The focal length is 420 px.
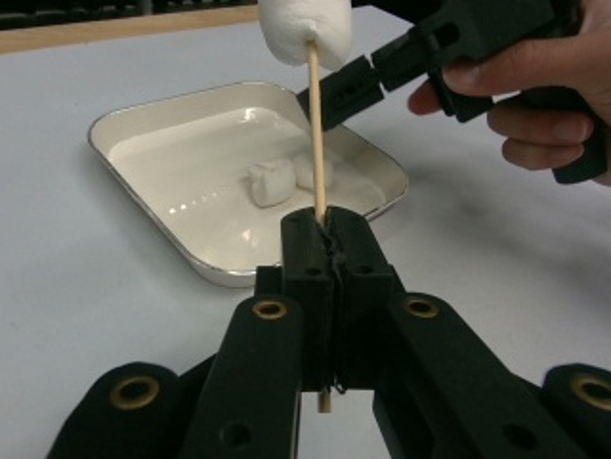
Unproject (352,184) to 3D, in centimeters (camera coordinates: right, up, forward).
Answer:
(3.0, 2.9, 27.0)

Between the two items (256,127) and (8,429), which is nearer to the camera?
(8,429)

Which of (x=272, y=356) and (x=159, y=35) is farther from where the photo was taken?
(x=159, y=35)

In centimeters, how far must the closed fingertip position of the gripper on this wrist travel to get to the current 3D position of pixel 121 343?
10.0

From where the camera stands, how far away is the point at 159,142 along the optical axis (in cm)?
26.3

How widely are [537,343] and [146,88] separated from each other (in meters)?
0.304

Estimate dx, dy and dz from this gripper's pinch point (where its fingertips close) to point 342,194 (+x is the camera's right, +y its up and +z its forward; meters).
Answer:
(0.020, 0.030, 0.147)

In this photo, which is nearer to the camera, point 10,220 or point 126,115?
point 10,220

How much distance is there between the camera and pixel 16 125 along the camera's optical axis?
25.0 centimetres

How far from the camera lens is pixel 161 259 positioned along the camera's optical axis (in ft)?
0.651

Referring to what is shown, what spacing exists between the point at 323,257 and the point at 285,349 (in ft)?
0.095

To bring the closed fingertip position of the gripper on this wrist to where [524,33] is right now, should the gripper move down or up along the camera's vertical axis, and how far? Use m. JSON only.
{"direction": "up", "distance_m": 0.087}

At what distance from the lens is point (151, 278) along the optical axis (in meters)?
0.190

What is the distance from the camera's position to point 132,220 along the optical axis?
0.698ft

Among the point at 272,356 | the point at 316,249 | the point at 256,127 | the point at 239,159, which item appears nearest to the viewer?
the point at 272,356

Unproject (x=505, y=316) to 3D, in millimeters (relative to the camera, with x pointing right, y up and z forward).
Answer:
(101, -44, 217)

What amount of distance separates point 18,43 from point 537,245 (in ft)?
1.508

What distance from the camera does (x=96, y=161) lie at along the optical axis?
9.47 inches

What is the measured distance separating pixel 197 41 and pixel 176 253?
27.3 centimetres

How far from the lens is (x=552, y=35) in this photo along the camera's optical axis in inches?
7.17

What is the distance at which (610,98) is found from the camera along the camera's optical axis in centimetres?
17.9

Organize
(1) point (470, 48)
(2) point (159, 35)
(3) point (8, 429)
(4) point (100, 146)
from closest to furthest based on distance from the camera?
1. (3) point (8, 429)
2. (1) point (470, 48)
3. (4) point (100, 146)
4. (2) point (159, 35)

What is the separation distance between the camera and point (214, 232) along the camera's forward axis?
0.217 metres

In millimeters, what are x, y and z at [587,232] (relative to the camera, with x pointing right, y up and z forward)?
(187, -2, 285)

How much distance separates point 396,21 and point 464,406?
1.894 feet

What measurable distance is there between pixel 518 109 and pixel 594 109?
0.105 ft

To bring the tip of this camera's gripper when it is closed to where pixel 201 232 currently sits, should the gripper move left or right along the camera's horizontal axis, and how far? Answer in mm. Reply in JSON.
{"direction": "left", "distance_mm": 57}
